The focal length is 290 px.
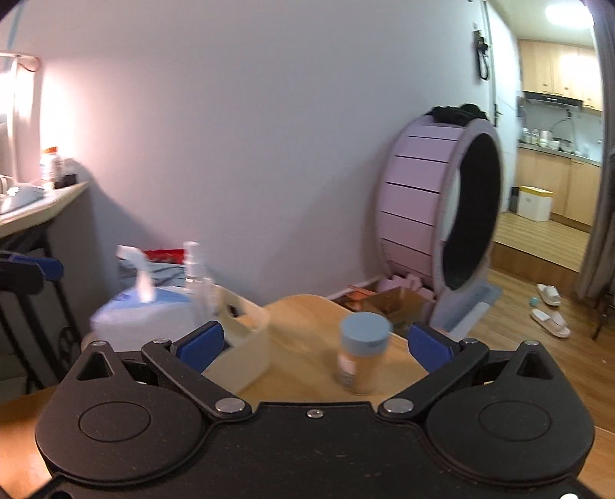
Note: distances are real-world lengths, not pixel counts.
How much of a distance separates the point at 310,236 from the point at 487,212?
91.8 cm

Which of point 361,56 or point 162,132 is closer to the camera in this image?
point 162,132

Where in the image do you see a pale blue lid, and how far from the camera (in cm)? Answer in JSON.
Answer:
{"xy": [365, 329], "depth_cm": 23.0}

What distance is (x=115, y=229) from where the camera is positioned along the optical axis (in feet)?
1.976

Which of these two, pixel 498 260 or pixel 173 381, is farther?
pixel 498 260

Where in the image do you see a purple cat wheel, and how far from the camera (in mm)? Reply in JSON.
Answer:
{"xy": [434, 215], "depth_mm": 809}

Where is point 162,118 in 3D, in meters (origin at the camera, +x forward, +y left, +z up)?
(0.580, 0.372, 0.343)

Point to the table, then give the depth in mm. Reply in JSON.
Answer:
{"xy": [304, 326], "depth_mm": 351}

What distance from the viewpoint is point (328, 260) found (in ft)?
3.467

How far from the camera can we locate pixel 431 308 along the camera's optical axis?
930 millimetres

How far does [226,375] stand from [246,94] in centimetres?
71.8

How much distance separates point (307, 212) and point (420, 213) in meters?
0.361

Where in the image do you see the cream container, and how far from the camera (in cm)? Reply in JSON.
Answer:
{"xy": [246, 346], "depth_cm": 23.8}

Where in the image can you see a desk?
(39, 204)

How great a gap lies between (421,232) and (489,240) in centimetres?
64.4

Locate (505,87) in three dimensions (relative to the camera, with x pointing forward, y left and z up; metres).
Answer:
(1.670, -1.581, 1.410)

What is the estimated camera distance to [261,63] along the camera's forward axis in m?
0.663

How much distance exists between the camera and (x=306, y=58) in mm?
726

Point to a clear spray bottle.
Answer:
(194, 269)

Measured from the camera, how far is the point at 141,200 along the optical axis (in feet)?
2.043

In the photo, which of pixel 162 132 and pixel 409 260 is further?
pixel 409 260

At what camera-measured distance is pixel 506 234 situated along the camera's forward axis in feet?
5.415

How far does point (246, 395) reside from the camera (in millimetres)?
246
